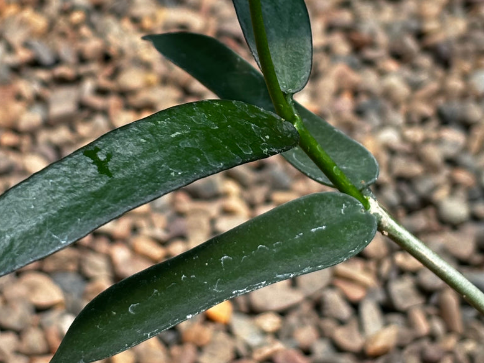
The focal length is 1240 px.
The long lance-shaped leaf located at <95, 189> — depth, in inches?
around 10.1 in
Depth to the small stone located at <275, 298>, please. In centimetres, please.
around 40.7 cm
